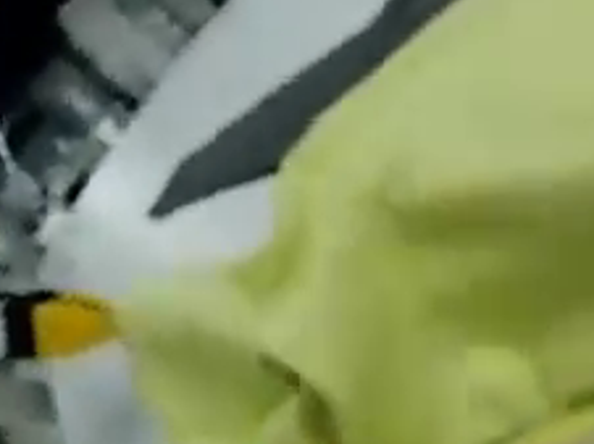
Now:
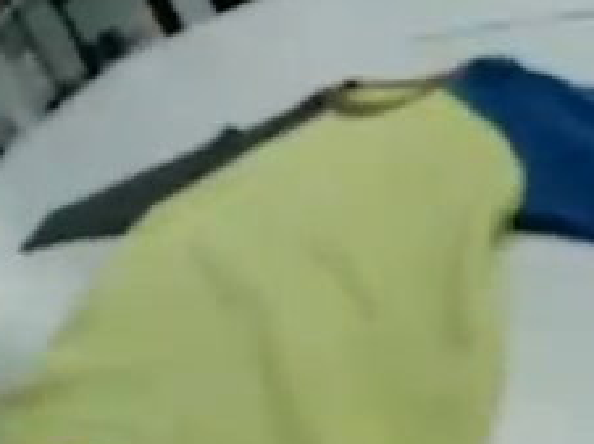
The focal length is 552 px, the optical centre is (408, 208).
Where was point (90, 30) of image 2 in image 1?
out of view
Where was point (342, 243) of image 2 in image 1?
out of view
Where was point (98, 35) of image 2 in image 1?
out of view
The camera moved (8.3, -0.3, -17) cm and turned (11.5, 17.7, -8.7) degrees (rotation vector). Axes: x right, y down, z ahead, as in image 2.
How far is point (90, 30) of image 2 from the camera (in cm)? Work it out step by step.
In image 1: out of view, so can't triangulate
Depth by eye: about 522.9 cm
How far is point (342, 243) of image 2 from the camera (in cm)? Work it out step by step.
In image 1: out of view, so can't triangulate
Depth by eye: about 31.7 cm
